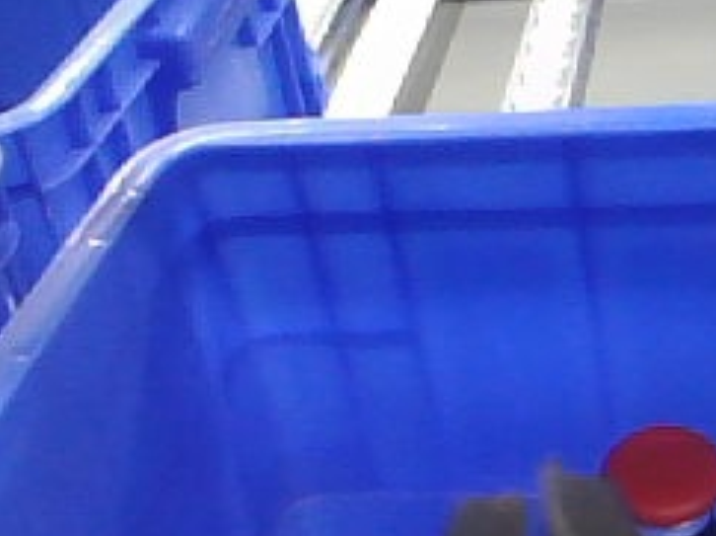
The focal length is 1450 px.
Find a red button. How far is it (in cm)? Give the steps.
Pixel: (670, 469)
Edges: (638, 429), (700, 516)
Size in pixels = √((700 − 638)² + (516 − 429)²) = 107 px
True size ≈ 3.4 cm
Distance from the camera = focal length × true size ÷ size in pixels = 1450 × 3.4 ÷ 107 = 46.1 cm
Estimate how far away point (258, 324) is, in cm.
51.5
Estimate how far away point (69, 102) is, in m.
0.536
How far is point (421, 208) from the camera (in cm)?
47.9
